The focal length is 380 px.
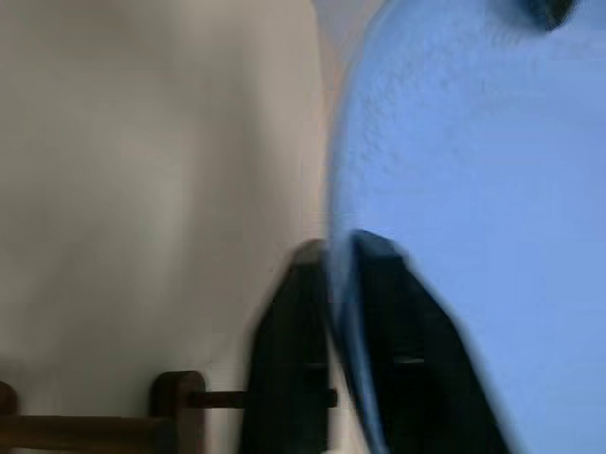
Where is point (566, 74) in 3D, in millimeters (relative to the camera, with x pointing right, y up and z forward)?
(104, 59, 144)

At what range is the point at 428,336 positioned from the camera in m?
0.066

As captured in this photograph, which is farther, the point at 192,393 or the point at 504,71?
the point at 192,393

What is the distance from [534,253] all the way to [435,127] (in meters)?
0.056

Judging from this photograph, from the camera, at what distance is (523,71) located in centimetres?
13.8

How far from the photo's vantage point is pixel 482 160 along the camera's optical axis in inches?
5.02

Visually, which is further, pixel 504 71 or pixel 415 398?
pixel 504 71

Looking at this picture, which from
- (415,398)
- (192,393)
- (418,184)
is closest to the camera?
(415,398)

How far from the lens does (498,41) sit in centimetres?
13.1

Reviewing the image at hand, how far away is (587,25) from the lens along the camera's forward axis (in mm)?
143

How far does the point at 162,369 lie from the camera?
20.4 cm

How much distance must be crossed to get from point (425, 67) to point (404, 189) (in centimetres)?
4.1

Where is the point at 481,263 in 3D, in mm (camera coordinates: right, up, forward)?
(59, -12, 120)

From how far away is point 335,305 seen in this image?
7.8 cm

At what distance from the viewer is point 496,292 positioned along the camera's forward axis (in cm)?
12.0

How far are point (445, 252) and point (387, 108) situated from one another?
0.157ft

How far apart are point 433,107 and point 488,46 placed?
0.107 feet

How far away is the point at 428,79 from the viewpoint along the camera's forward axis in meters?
0.122

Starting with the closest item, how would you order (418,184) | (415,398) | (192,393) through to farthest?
(415,398), (418,184), (192,393)

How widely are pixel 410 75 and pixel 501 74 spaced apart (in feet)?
0.139

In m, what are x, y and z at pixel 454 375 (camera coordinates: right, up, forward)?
(0.026, -0.025, 0.061)
